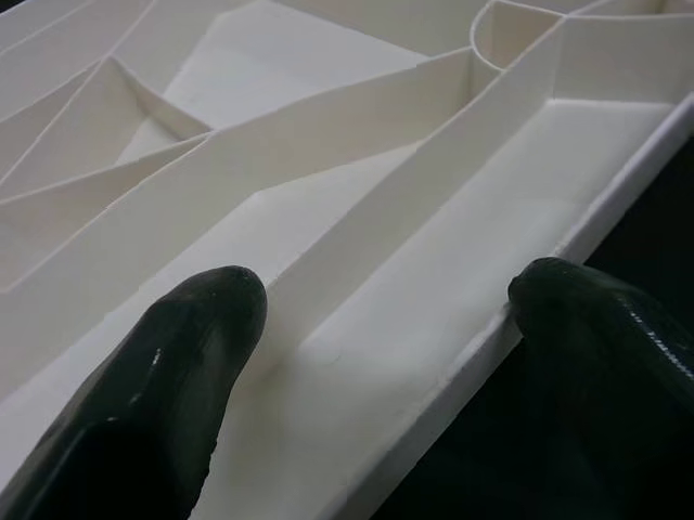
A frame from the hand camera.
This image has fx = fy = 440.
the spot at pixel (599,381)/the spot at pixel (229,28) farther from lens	spot at pixel (229,28)
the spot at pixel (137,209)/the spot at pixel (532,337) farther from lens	spot at pixel (137,209)
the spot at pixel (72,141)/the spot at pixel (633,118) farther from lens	spot at pixel (72,141)
